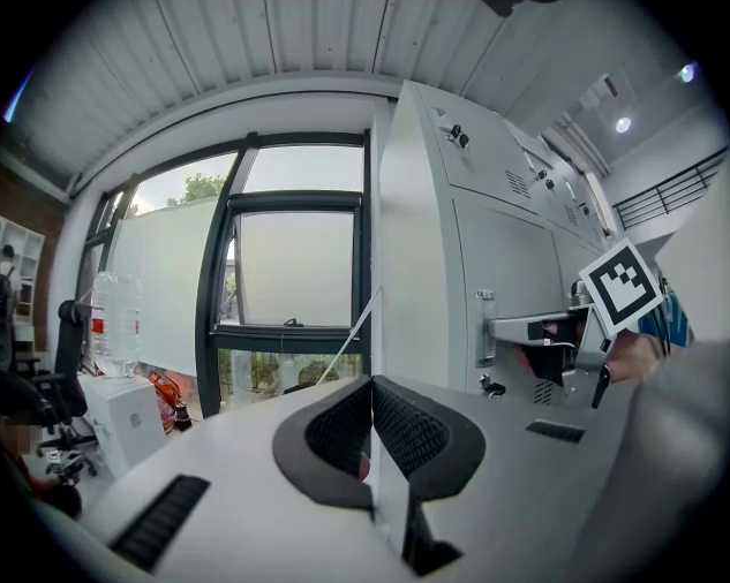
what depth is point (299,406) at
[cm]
approx. 7.0 centimeters
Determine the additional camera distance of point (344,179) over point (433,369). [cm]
approx. 84.2 centimeters
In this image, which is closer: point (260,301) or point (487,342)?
point (487,342)
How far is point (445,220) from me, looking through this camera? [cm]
approx. 22.8 centimeters
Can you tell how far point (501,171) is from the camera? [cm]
approx. 27.1 centimeters
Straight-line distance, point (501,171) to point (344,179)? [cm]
approx. 105.2 centimeters
